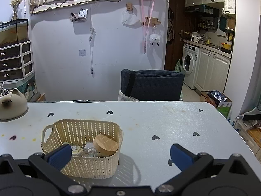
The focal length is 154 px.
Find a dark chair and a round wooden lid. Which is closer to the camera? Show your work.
Dark chair: pixel (152, 85), depth ~ 84.5 cm
Round wooden lid: pixel (105, 145), depth ~ 39.2 cm
Depths: 39.2 < 84.5
Answer: round wooden lid
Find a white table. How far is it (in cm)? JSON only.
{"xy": [170, 120], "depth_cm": 58.7}
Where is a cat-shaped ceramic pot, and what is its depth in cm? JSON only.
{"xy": [10, 106], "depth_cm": 53.5}
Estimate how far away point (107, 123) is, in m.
0.415
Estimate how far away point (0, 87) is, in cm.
54.5
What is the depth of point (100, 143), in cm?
38.7
